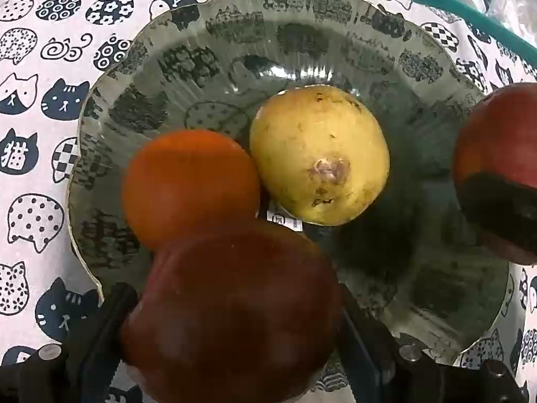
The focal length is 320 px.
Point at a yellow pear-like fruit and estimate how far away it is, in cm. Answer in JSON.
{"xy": [318, 155], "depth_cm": 12.4}
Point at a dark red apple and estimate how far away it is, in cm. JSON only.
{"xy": [231, 321], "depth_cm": 7.4}
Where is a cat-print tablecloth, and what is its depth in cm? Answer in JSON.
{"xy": [20, 20], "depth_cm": 20.3}
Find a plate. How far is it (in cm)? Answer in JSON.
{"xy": [431, 57], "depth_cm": 16.6}
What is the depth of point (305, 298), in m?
0.081
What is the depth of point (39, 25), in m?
0.205
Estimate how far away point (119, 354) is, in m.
0.086
